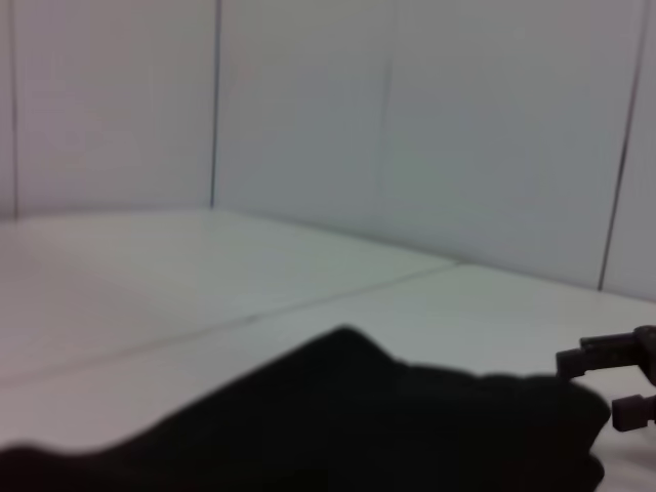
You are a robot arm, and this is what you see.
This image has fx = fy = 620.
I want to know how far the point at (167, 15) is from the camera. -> 107.0 centimetres.
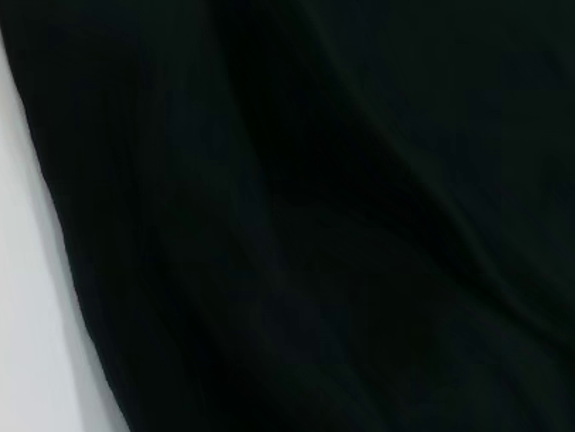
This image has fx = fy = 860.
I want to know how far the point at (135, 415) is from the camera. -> 20.5 centimetres.
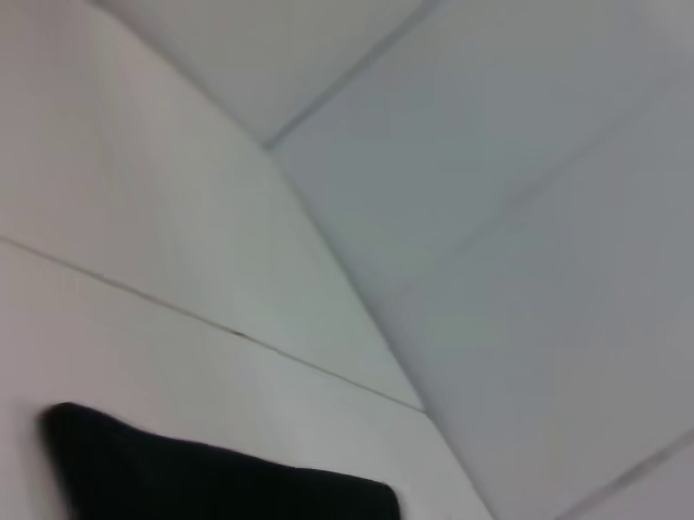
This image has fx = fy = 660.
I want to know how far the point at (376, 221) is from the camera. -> 100.3 centimetres.
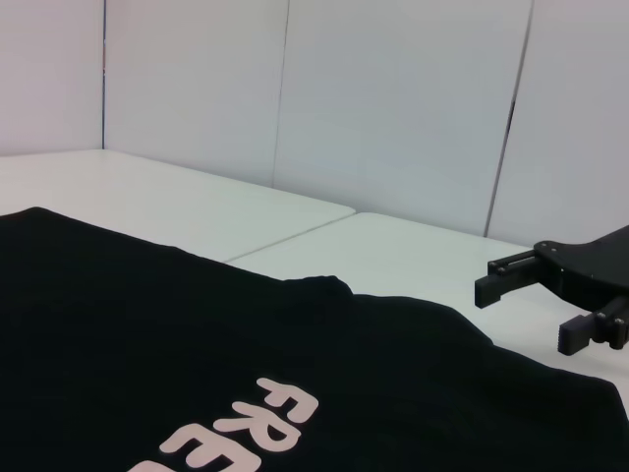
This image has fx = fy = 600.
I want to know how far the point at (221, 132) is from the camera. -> 101.3 centimetres.
